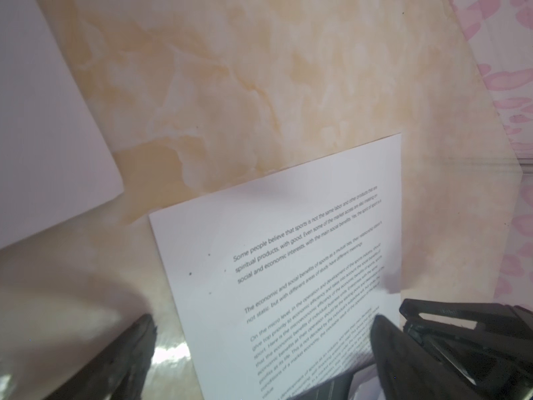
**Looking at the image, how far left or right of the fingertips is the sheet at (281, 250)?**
right 0.013 meters

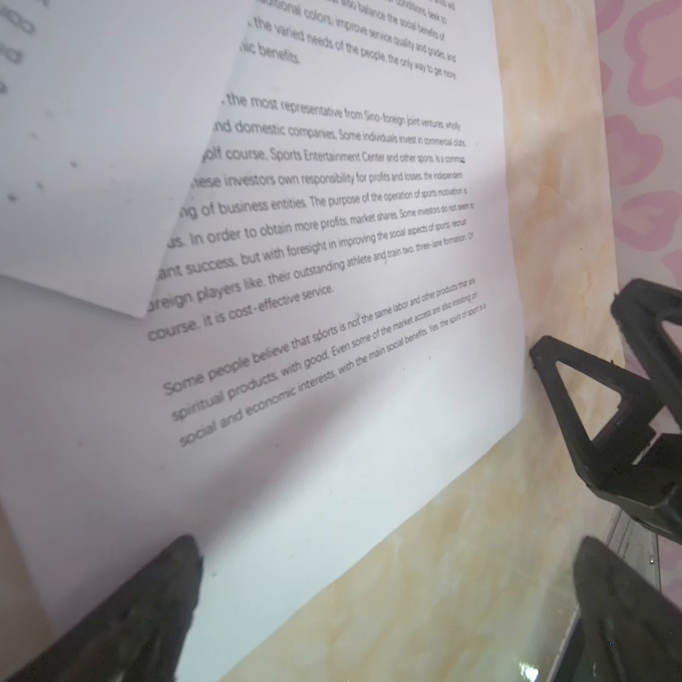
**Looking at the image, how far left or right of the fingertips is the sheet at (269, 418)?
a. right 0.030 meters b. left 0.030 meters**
b

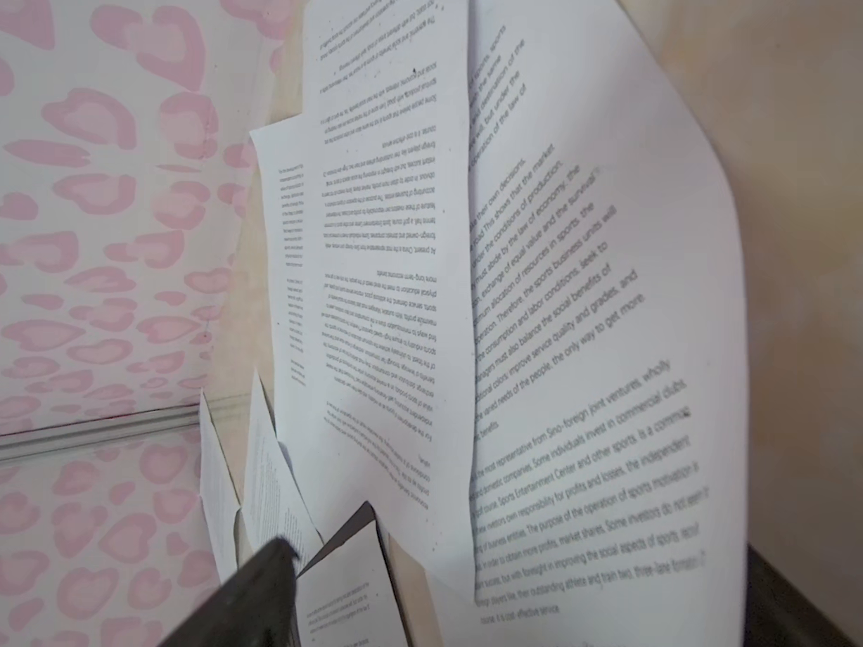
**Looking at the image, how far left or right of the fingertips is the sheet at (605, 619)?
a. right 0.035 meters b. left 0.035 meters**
a

